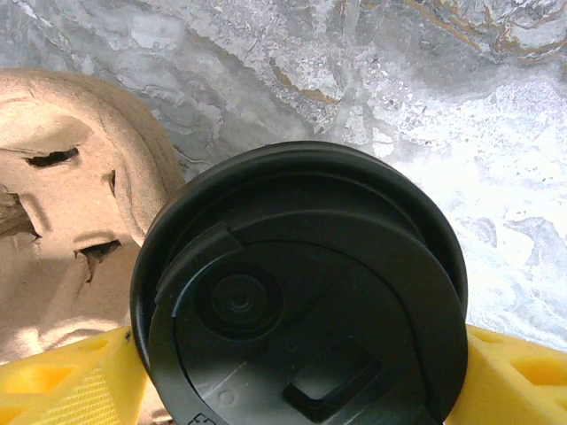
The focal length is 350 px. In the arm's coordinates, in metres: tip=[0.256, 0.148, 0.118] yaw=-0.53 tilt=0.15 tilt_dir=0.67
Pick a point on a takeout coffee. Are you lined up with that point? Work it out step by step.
Takeout coffee: at (301, 293)
Where the gripper would land: (288, 343)
Offset right in the picture ≈ 0.002 m
Offset up in the picture ≈ 0.024 m
Picture right, in the arm's axes = (cos(yaw), sin(yaw)) = (cos(-0.53), sin(-0.53)) = (0.863, -0.506)
Picture up, in the arm's axes = (-sin(yaw), cos(yaw)) = (0.506, 0.863)
Move = offset right × picture right + offset up × picture up = 0.002 × (0.863, -0.506) + 0.024 × (0.506, 0.863) = (0.014, 0.020) m
Target = tip + move = (0.256, 0.148) + (0.014, 0.020) = (0.270, 0.168) m
Distance to move = √(0.014² + 0.020²) = 0.024 m
Lined up (within 0.02 m)? 0.024 ≥ 0.02, so no
